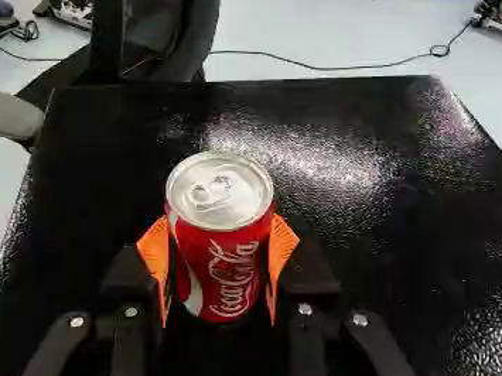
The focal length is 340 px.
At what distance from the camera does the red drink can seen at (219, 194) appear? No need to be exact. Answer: 0.18 m
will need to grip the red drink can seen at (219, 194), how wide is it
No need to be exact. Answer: 0.05 m
